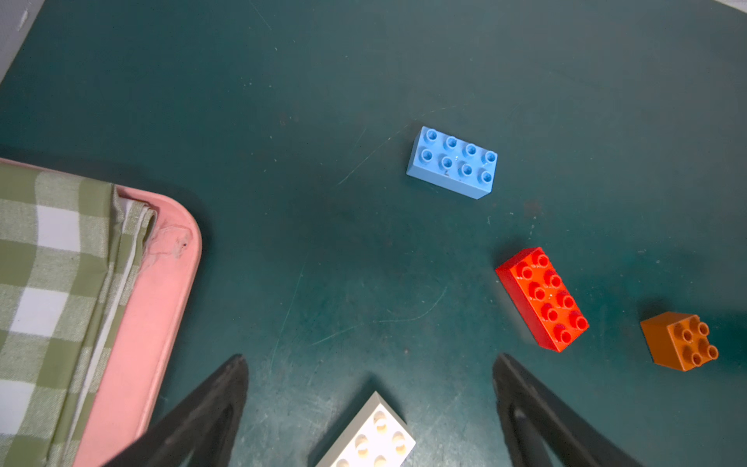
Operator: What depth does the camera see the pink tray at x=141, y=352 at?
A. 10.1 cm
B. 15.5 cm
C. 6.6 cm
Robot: B
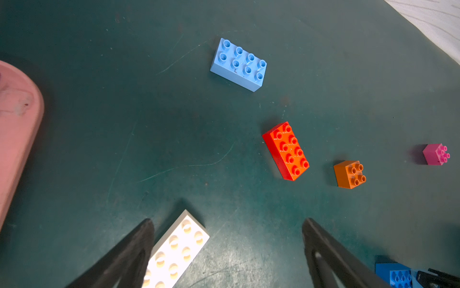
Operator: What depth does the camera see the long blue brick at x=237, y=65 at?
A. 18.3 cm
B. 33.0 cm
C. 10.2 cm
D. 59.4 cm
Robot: A
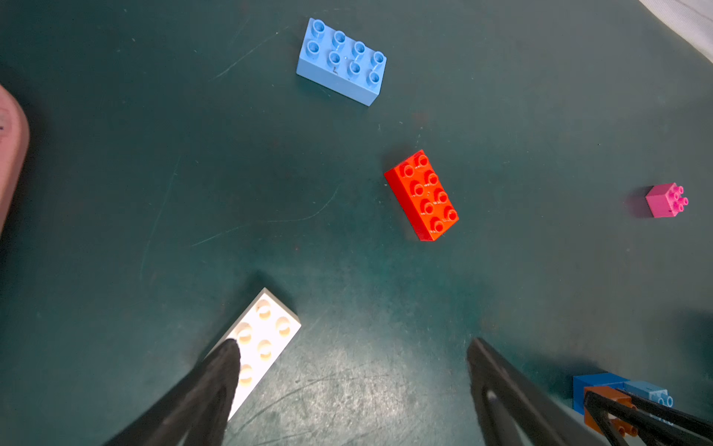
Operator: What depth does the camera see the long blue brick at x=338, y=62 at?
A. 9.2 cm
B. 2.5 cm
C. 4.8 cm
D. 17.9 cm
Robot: D
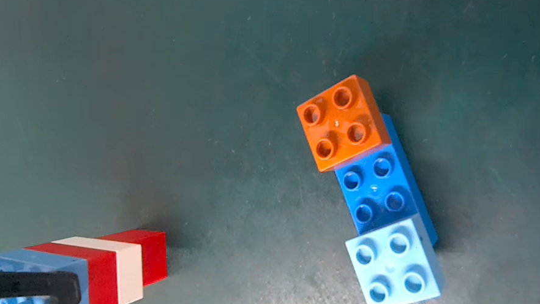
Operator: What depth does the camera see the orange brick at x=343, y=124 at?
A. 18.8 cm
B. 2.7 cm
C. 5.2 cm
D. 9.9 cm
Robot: A
